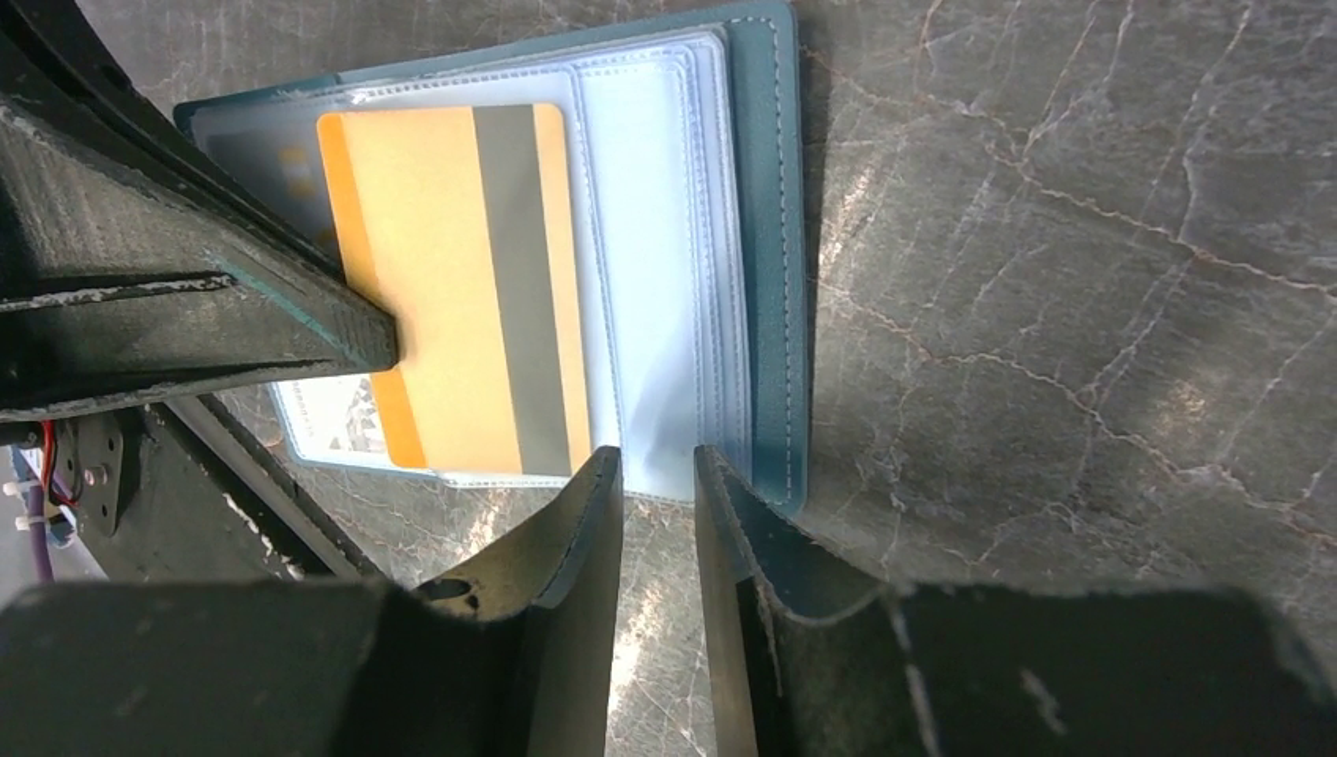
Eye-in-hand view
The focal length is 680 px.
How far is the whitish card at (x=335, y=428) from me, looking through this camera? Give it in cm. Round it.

19 centimeters

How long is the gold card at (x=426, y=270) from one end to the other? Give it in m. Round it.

0.09 meters

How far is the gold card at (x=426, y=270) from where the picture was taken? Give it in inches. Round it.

6 inches

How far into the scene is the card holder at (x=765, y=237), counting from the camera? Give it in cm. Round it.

14 centimeters

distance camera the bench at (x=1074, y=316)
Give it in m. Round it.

0.12 meters

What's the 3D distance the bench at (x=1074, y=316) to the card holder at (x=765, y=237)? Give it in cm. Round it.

6 centimeters

